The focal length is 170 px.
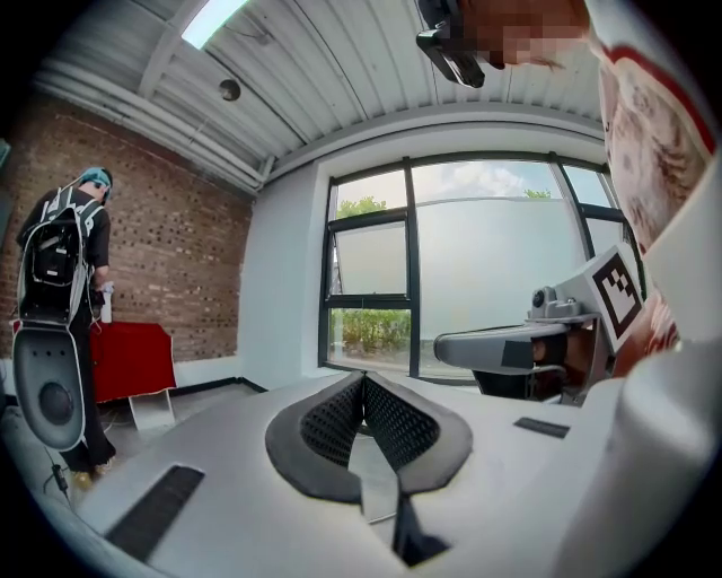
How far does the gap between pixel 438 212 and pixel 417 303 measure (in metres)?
0.90

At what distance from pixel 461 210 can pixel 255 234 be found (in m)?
2.43

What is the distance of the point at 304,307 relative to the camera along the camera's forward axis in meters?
1.48

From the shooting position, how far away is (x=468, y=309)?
50.32 inches

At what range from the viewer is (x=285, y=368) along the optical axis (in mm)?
1449

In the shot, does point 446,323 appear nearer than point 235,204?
Yes

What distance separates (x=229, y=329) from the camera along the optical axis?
1.76 m

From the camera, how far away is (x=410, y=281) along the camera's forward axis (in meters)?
1.42

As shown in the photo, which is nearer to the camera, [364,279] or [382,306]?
[382,306]

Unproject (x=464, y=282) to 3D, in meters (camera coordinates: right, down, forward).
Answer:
(0.850, -0.022, 1.323)

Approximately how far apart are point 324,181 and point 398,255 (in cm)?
128.2

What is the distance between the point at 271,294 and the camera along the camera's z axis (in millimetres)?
1664

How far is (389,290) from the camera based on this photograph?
157.2 cm

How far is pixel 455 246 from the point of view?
1.39 metres

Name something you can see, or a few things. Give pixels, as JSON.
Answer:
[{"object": "backpack", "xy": [63, 261]}]

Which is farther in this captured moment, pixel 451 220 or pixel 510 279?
pixel 451 220

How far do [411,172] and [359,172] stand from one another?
2.139 feet

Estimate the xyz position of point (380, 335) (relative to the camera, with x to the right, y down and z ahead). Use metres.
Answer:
(0.153, 0.465, 1.523)
